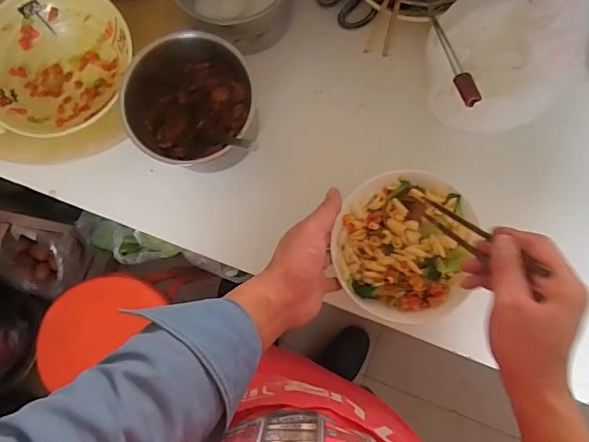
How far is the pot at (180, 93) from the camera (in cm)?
58.3
